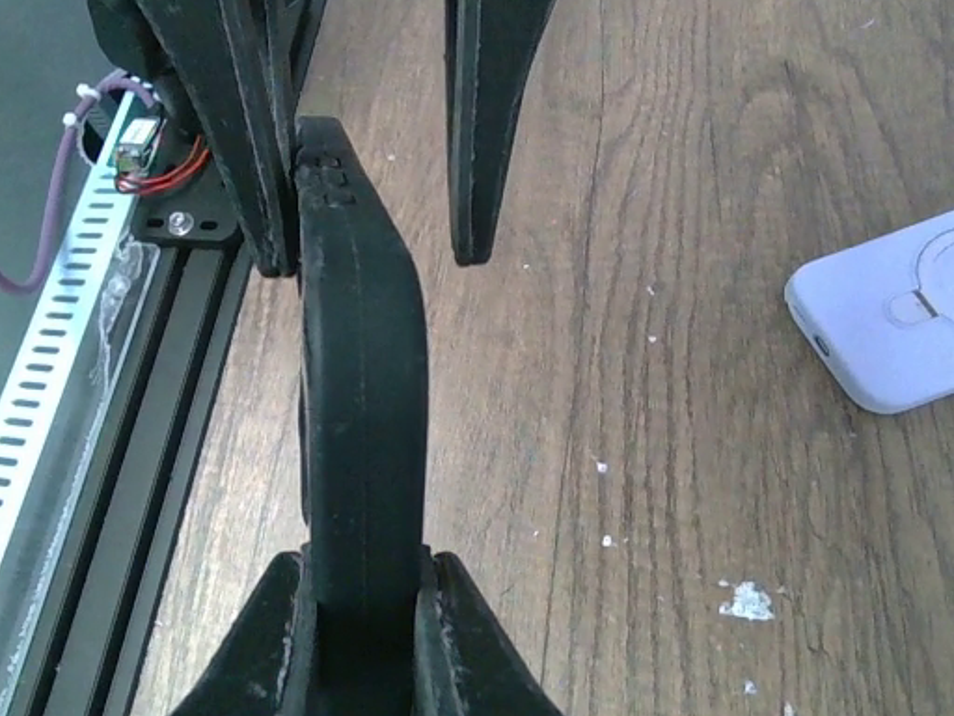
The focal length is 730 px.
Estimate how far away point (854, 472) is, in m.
0.307
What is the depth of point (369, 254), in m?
0.075
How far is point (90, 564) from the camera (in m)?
0.364
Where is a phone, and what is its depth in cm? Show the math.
Pixel: (880, 308)
Edge pixels: (872, 239), (931, 400)
Size in pixels = √((931 - 872)² + (400 - 239)²) = 171 px
True size ≈ 7.8 cm
Distance from the camera = focal length · true size / size in pixels = 730 · 7.8 / 171 = 33.3 cm
